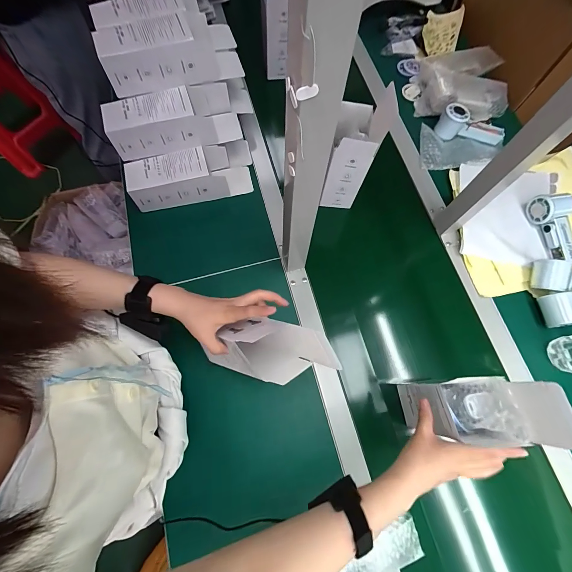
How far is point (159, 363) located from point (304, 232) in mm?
319

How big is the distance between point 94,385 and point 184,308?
0.15 metres

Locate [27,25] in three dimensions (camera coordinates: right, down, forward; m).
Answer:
(-0.589, -0.593, 0.660)

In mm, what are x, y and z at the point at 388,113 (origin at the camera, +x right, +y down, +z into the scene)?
(159, -267, 449)

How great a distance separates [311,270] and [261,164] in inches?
14.78

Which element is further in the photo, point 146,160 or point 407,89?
point 407,89

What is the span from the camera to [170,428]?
1.435 feet

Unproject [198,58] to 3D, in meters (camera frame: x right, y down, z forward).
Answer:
(-0.160, -0.413, 0.527)

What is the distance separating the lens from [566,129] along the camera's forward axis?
14.52 inches

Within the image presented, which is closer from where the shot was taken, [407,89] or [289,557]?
[289,557]

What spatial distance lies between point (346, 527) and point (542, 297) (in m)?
0.54

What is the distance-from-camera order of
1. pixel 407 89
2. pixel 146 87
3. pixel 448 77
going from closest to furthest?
pixel 146 87 < pixel 448 77 < pixel 407 89

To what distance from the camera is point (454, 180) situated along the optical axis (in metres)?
0.67

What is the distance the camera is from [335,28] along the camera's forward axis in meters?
0.19

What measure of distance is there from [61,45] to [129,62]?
0.37m

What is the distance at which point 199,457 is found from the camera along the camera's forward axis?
1.681ft

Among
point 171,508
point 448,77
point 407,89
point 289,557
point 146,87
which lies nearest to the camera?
point 289,557

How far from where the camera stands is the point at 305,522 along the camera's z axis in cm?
33.0

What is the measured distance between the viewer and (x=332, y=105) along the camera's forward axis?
0.24 m

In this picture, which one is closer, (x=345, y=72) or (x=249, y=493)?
(x=345, y=72)

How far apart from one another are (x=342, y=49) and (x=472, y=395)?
412 millimetres

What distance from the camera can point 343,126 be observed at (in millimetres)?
514

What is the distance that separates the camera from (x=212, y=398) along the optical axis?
1.779 ft
